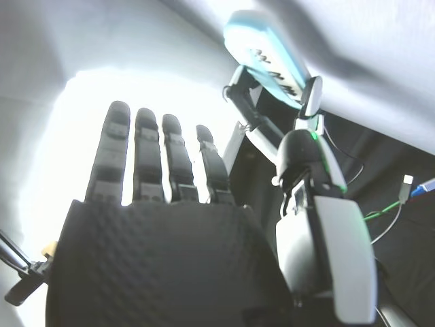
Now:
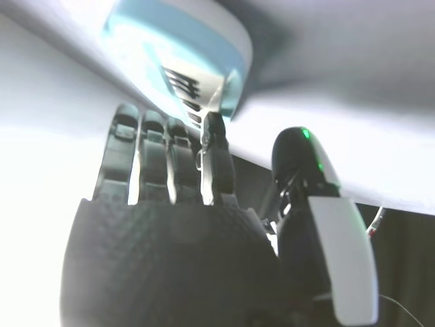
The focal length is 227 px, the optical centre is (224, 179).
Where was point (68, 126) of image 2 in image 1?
[184, 75]
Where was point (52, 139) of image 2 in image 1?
[175, 84]
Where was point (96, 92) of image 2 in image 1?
[204, 48]
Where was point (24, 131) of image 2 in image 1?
[160, 77]
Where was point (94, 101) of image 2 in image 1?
[202, 56]
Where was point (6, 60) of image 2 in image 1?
[151, 26]
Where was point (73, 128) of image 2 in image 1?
[188, 77]
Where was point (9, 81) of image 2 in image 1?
[153, 41]
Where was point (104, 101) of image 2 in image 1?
[209, 56]
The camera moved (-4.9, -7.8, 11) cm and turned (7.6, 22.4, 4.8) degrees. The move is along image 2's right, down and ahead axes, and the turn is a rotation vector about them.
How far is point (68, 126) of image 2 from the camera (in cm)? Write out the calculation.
Match in image 1: (184, 75)
Lens distortion: small
Corrected for the turn = (184, 75) rotated by (-7.6, -22.4, -4.8) degrees = (76, 104)
Parallax in y = 104 − 126 = -22 px
Pixels from centre = 104 − 179 = -75 px
Depth = (focal length × move down − pixels from centre × move ahead) / parallax = (227 × (-7.8) − (-75) × 11) / (-22) = (-1770.6 − (-825)) / (-22) = -945.6 / (-22) = 43.0 cm
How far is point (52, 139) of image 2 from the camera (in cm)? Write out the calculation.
Match in image 1: (175, 84)
Lens distortion: small
Corrected for the turn = (175, 84) rotated by (-7.6, -22.4, -4.8) degrees = (65, 113)
Parallax in y = 113 − 139 = -26 px
Pixels from centre = 113 − 179 = -66 px
Depth = (focal length × move down − pixels from centre × move ahead) / parallax = (227 × (-7.8) − (-66) × 11) / (-26) = (-1770.6 − (-726)) / (-26) = -1044.6 / (-26) = 40.2 cm
